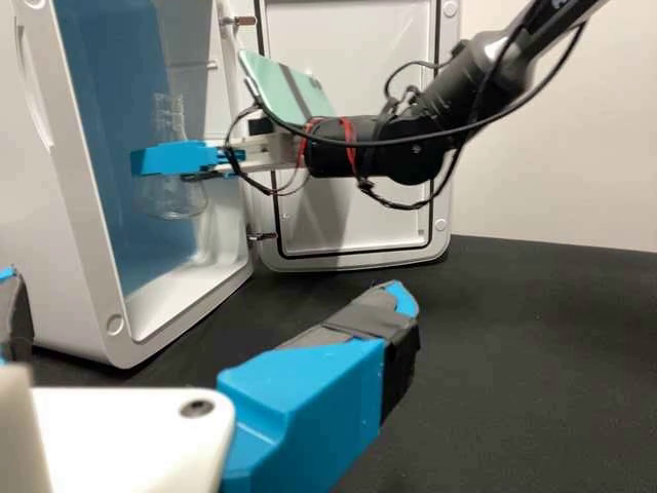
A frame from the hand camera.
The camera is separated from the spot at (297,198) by 60.0 centimetres.
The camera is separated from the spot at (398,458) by 33.0 centimetres.
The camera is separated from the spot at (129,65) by 57.5 centimetres.
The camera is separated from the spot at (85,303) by 40.0 centimetres.
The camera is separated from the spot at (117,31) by 56.3 centimetres.
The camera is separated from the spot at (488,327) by 48.4 centimetres.
